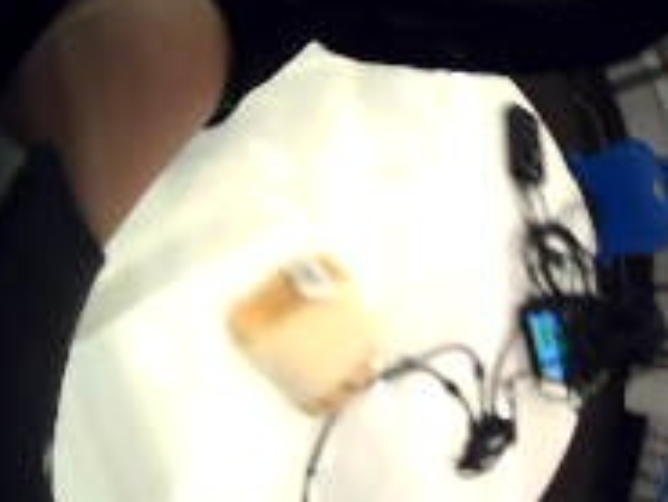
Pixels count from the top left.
> What is the depth value of the spot at x=294, y=146? (Unit: mm) Return JSON.
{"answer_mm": 318}
> How far away does the spot at x=261, y=88 sit from the point where this was shot? (Unit: mm) Return JSON.
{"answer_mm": 320}
> In this image, which is closer: the spot at x=525, y=435 or the spot at x=218, y=370? Return JSON.
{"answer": "spot at x=218, y=370"}
> What's the distance between the spot at x=218, y=370 and the spot at x=261, y=88? (Unit: mm) Return JSON.
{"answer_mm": 308}
